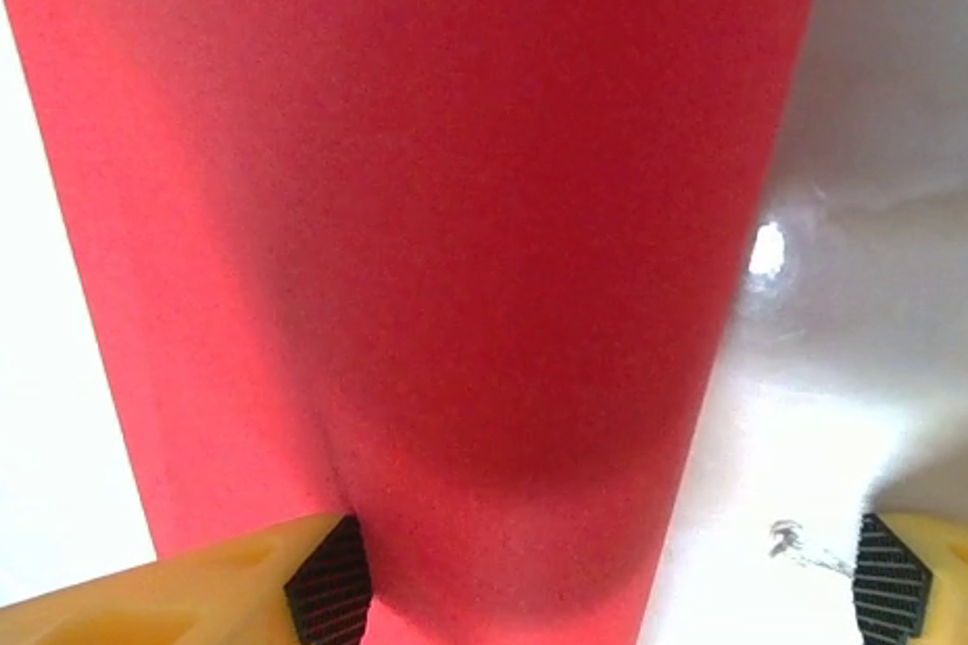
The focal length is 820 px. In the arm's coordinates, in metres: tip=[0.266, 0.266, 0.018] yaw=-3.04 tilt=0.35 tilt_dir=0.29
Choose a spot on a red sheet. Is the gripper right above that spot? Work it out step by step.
Red sheet: pixel (409, 30)
Where the gripper would land: (628, 517)
Error right in the picture ~ -0.020 m
Error up in the picture ~ 0.056 m
Picture right, in the arm's axes = (cos(yaw), sin(yaw)) = (cos(-3.04), sin(-3.04)) = (-0.995, -0.101)
Picture up, in the arm's axes = (-sin(yaw), cos(yaw)) = (0.101, -0.995)
Move = error right * picture right + error up * picture up = -0.020 * (-0.995, -0.101) + 0.056 * (0.101, -0.995) = (0.026, -0.054) m
Target = tip + move = (0.266, 0.266) + (0.026, -0.054) = (0.292, 0.212) m
Distance to move = sqrt(0.026**2 + (-0.054)**2) = 0.060 m
Lined up (within 0.02 m)? 0.060 >= 0.02, so no
